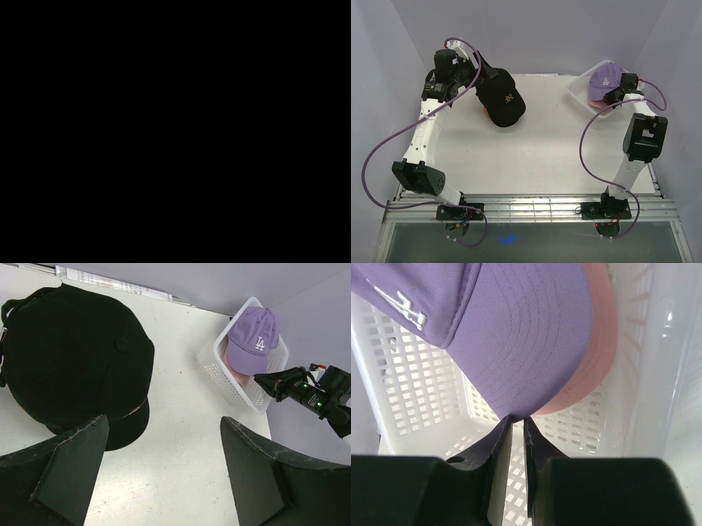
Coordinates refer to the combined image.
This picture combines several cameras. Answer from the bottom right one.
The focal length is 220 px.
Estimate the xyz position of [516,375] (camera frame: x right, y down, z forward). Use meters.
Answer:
(-0.007, -0.016, 0.154)

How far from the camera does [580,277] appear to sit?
4.55 inches

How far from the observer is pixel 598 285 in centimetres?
14.2

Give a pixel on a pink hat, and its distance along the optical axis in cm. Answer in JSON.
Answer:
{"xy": [600, 345], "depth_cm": 15.8}

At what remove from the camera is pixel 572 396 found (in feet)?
0.599

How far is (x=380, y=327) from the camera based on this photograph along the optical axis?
210 millimetres

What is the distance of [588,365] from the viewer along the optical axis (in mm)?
167

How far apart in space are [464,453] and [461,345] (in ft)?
0.319

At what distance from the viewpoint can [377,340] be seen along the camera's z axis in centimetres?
21.1

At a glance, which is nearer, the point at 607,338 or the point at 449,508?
the point at 449,508

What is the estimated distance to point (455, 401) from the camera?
0.282m

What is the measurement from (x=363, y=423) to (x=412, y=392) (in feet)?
1.310

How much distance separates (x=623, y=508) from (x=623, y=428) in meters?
0.188

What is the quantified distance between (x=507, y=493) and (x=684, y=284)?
0.668ft

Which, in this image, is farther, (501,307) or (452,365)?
(452,365)

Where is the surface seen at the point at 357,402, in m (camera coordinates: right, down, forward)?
(-0.360, 0.009, 0.453)

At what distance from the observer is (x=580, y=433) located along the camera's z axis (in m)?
0.227

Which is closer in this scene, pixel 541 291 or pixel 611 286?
pixel 541 291
